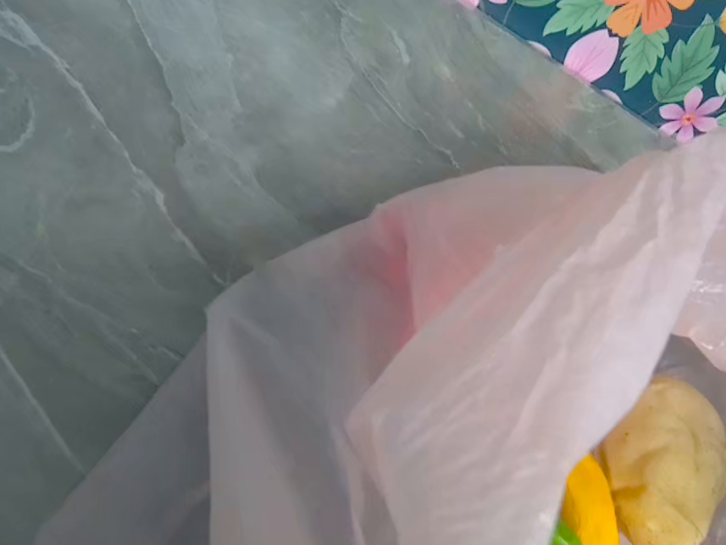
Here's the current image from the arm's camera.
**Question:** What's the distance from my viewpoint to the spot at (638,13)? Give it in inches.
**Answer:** ~17.4 inches

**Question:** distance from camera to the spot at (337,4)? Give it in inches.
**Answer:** ~13.7 inches

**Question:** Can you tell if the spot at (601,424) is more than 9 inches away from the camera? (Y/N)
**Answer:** N

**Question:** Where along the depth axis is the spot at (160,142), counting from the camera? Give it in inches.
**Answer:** ~10.1 inches

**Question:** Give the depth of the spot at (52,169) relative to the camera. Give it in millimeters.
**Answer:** ~231 millimeters

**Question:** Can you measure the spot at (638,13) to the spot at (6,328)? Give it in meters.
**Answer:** ~0.464 meters

